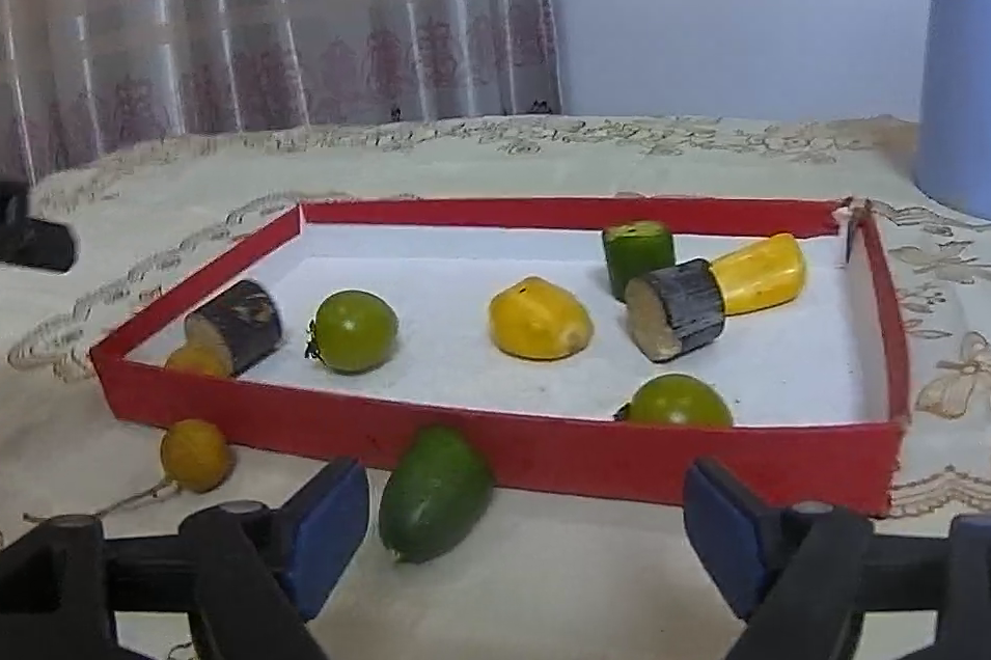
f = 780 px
Look at the green avocado located at (436, 497): is the shallow red tray located at (846, 465) to its left or its right in the photo? Return JSON.
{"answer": "right"}
Is the green avocado located at (436, 497) narrower than 0.07 m or not? Return JSON.
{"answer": true}
